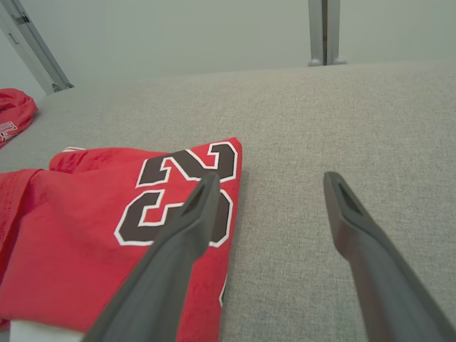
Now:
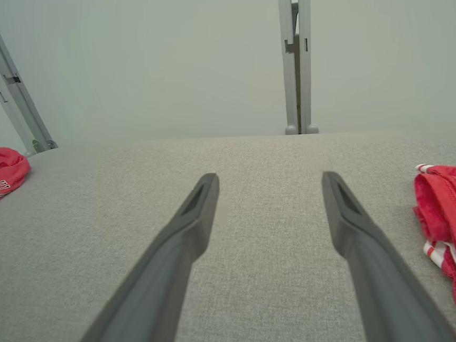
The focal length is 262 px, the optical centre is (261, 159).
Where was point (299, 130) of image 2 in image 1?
[324, 64]
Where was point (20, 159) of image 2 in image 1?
[26, 100]
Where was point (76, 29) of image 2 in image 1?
out of view
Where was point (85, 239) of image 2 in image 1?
hidden
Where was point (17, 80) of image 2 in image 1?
[26, 19]
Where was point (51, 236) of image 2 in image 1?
hidden
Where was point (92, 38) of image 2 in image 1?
out of view
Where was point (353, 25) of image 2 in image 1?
out of view
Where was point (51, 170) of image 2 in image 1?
[57, 110]
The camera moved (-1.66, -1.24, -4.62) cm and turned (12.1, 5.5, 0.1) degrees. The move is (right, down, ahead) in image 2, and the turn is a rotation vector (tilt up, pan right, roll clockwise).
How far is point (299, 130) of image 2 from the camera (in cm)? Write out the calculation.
Match in image 1: (324, 64)
Lens distortion: small
Without the rotation = (324, 64) rotated by (-12.1, -5.5, -0.1) degrees = (295, 124)
Disparity in y = 124 - 130 = -6 px, too small to triangulate
Depth ≈ 89.2 cm
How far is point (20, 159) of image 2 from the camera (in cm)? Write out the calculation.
Match in image 1: (26, 100)
Lens distortion: too large to triangulate
Depth ≈ 48.0 cm
